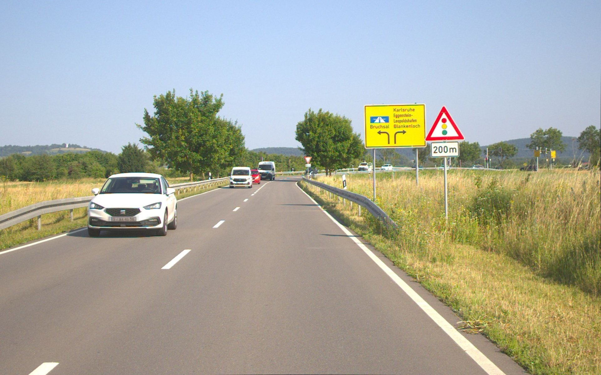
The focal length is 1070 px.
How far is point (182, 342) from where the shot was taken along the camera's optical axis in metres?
9.41

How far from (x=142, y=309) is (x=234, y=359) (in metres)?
3.29

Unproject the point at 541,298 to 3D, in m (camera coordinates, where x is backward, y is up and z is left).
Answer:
(-12.83, -1.36, -2.90)

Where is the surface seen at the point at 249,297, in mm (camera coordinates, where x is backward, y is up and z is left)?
(-12984, -1367, 601)

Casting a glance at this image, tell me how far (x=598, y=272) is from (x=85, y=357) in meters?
7.96

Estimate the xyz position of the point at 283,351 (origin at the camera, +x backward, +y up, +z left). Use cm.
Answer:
(-912, -142, 12)

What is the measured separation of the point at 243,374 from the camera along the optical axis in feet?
26.7

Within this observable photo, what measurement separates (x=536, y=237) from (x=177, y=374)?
39.2 feet

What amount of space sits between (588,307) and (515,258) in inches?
243

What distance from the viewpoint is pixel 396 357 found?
8814 mm

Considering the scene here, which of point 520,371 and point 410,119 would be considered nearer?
point 520,371

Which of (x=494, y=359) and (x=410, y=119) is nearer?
(x=494, y=359)

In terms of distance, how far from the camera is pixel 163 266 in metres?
16.9

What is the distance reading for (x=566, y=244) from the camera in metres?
17.0

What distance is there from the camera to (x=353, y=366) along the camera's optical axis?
8295 mm

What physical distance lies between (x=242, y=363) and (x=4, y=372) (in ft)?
5.96

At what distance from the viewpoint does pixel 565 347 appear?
9.05 metres

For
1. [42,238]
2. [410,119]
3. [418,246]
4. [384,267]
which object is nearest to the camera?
[384,267]

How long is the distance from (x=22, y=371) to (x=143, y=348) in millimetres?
1327

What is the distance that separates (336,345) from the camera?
9.44 meters

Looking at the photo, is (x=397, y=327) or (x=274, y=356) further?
(x=397, y=327)

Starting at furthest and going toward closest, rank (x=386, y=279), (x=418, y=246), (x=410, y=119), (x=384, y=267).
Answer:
(x=410, y=119) → (x=418, y=246) → (x=384, y=267) → (x=386, y=279)

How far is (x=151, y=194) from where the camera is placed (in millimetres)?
25673
